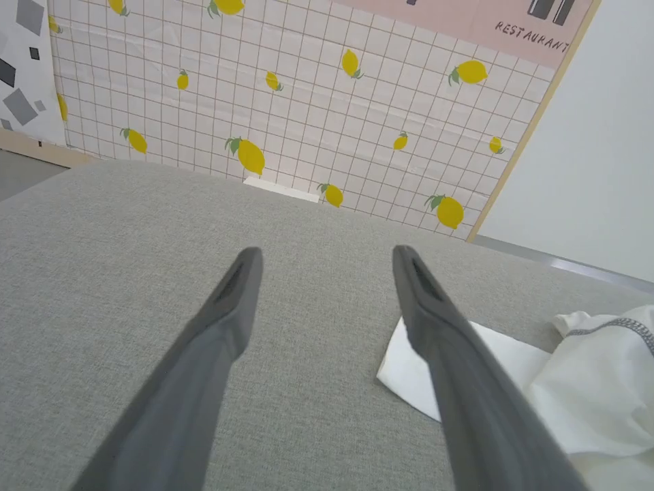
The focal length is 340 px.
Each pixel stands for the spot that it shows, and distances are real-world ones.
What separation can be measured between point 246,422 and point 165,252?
6.71 inches

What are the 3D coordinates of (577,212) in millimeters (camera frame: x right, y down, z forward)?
(821, -109, 1104)

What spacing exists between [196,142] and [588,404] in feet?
3.232

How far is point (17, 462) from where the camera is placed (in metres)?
0.151

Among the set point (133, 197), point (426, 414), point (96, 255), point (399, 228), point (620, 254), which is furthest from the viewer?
point (620, 254)

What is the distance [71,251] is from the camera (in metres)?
0.271

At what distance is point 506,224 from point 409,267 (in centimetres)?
121.0

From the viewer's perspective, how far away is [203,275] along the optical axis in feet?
0.925

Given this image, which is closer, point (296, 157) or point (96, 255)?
point (96, 255)

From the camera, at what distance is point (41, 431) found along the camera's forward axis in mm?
164

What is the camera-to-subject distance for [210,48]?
2.619 ft

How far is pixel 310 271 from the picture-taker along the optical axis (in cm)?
31.9

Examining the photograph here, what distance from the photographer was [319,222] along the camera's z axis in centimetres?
40.8

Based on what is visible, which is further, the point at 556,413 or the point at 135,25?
the point at 135,25

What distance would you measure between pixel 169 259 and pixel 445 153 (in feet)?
2.597

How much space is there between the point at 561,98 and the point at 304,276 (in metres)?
1.013

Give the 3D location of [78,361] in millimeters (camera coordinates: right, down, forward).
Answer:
(-154, 72, 199)

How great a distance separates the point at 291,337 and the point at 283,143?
2.481 feet

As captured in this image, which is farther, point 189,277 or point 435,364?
point 189,277

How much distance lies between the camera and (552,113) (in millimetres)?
947

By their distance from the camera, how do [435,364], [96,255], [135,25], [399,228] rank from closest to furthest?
[435,364] < [96,255] < [399,228] < [135,25]

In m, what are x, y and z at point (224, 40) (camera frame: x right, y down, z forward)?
(-0.252, -0.504, 0.786)

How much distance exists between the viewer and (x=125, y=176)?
1.327 feet
